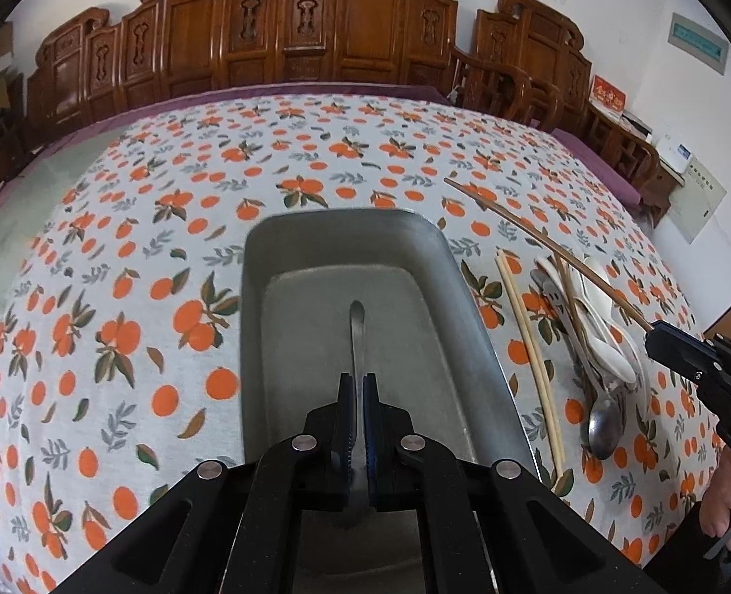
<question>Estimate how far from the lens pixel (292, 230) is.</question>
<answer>195 millimeters</answer>
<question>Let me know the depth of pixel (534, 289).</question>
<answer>249 millimeters</answer>
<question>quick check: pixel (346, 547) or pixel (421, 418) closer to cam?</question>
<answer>pixel (346, 547)</answer>
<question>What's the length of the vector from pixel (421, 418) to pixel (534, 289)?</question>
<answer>165 millimeters</answer>
